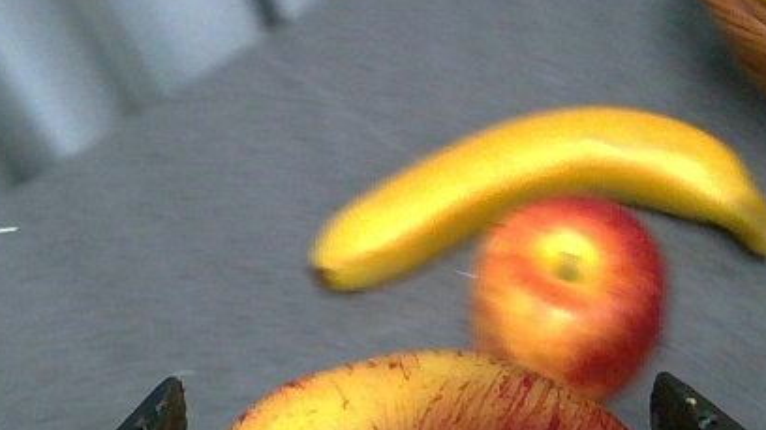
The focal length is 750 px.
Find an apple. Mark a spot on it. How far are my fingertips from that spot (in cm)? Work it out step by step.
Where the fingertips would meet: at (400, 388), depth ≈ 10.2 cm
Apple: at (567, 290), depth ≈ 24.5 cm
Forward = object depth − fingertip depth = 24.5 − 10.2 = 14.3 cm
Right of the fingertips ≈ 6.7 cm
Down from the fingertips ≈ -0.2 cm
Straight-line distance = √(forward² + right² + down²) = √(14.3² + 6.7² + (-0.2)²) = 15.8 cm
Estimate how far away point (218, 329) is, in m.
0.353
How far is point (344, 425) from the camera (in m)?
0.078
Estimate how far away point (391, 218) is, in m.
0.327
